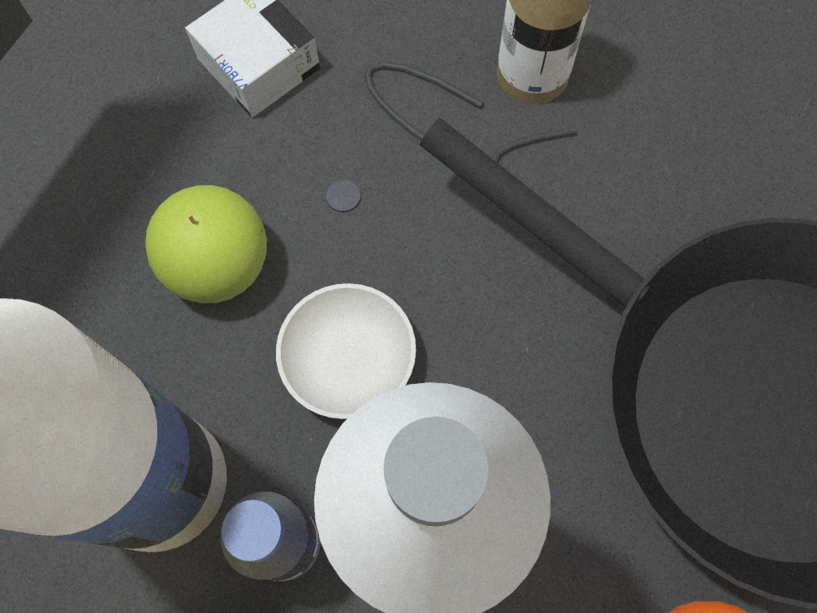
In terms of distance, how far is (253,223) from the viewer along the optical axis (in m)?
0.553

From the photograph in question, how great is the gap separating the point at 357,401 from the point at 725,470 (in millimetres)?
239

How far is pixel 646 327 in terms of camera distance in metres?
0.565

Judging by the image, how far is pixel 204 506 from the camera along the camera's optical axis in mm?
516

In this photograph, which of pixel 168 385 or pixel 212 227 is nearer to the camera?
pixel 212 227

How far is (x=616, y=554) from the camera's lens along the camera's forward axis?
0.537 meters

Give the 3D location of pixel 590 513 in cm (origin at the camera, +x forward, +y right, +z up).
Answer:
(54.5, 11.5, -13.1)

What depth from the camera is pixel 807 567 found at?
524 millimetres

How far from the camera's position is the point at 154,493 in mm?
423

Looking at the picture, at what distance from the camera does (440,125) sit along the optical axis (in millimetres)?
550

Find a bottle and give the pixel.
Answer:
(432, 501)

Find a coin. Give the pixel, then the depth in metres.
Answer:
(343,195), 0.616 metres

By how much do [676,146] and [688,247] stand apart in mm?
108

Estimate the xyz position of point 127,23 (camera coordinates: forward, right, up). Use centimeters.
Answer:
(66.7, -21.7, 21.8)

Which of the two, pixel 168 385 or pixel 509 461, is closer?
pixel 509 461

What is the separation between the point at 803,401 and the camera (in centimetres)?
56.2

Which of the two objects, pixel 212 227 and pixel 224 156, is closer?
pixel 212 227

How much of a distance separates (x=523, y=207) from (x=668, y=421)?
168mm

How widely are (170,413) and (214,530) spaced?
0.132 metres
